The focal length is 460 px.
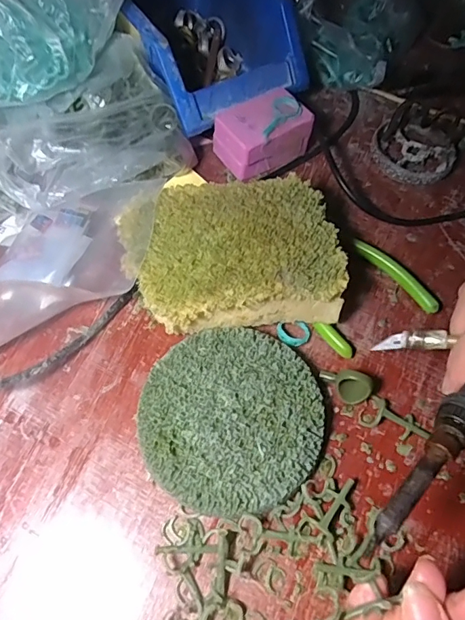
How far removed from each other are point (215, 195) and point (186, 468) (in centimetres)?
16.8

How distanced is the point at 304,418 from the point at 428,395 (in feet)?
0.295

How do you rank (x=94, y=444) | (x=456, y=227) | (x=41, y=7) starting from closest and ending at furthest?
(x=94, y=444)
(x=41, y=7)
(x=456, y=227)

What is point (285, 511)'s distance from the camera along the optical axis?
24.9cm

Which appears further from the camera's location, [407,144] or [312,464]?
[407,144]

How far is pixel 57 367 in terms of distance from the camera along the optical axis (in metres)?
0.286

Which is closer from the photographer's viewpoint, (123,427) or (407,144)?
(123,427)

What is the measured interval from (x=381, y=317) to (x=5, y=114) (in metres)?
0.293

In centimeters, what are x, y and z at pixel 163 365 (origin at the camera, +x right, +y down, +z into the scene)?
(-4.1, 3.3, 27.1)

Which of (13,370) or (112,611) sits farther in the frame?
(13,370)

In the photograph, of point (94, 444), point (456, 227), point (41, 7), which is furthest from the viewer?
point (456, 227)

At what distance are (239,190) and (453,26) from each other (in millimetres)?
369

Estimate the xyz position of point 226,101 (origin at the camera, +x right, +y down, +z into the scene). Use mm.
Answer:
(-5, -168, 367)

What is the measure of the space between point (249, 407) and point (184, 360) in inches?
1.85

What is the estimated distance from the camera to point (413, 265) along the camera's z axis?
13.34 inches

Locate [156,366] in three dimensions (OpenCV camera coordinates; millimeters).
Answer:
(-45, 34, 271)

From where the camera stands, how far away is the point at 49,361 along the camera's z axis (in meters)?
0.270

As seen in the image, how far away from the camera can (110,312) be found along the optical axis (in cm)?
29.9

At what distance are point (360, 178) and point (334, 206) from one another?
0.042 meters

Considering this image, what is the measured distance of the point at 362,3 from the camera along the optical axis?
0.458 m

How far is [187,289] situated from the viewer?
0.272 meters

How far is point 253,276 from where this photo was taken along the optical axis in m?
0.269

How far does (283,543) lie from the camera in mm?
242
